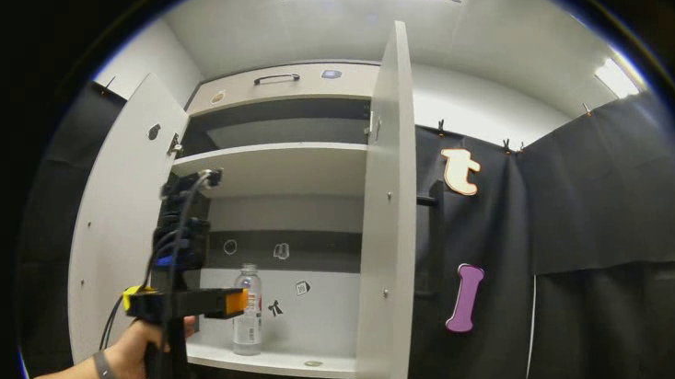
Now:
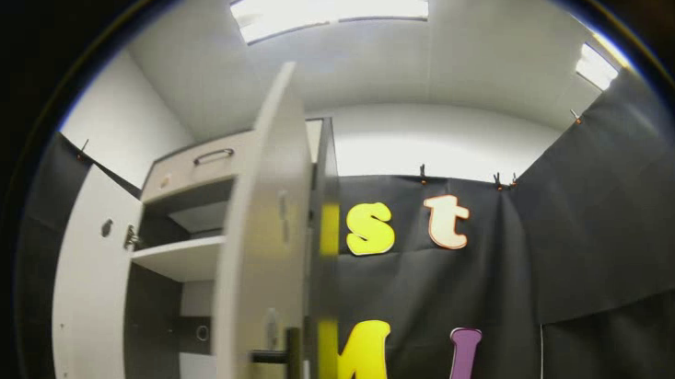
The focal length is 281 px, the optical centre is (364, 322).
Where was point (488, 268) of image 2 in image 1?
[493, 217]
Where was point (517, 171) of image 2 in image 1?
[525, 141]
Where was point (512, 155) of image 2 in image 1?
[521, 127]
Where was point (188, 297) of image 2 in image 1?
[215, 213]
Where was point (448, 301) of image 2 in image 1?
[456, 240]
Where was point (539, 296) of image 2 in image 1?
[535, 248]
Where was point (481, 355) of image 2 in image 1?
[482, 292]
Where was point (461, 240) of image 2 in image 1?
[472, 189]
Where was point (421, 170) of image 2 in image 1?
[439, 124]
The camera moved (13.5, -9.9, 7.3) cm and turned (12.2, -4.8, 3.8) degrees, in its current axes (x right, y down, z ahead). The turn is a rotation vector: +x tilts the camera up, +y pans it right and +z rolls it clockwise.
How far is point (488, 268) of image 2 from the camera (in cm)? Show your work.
Same point in image 1: (493, 217)
Lens distortion: too large to triangulate
Depth by eye ~ 107.9 cm
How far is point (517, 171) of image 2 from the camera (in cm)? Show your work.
Same point in image 1: (525, 141)
Lens distortion: too large to triangulate
Depth by eye ~ 111.2 cm
